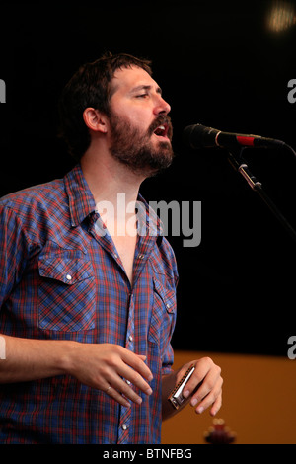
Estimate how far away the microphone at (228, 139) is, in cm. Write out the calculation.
Edge pixels: (184, 140), (280, 140)
Actual size across the line of sight ≈ 19.6 cm
Size in pixels = 280 - 184 = 96 px
Focal length ≈ 1660 px
Distance = focal length × actual size / size in pixels = 1660 × 19.6 / 96 = 338.9 cm
